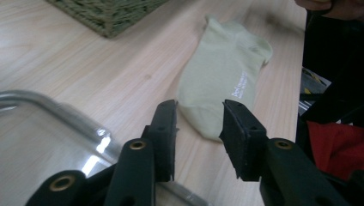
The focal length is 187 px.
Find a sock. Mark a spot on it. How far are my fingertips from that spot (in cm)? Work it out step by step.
Where the fingertips would meet: pixel (198, 115), depth ≈ 11.4 cm
Sock: pixel (223, 73), depth ≈ 19.8 cm
Ahead = object depth - fingertip depth = 19.8 - 11.4 = 8.4 cm
Right of the fingertips ≈ 3.3 cm
Down from the fingertips ≈ -3.9 cm
Straight-line distance = √(ahead² + right² + down²) = √(8.4² + 3.3² + (-3.9)²) = 9.8 cm
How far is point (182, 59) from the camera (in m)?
0.191
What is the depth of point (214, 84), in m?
0.186
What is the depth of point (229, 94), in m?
0.185
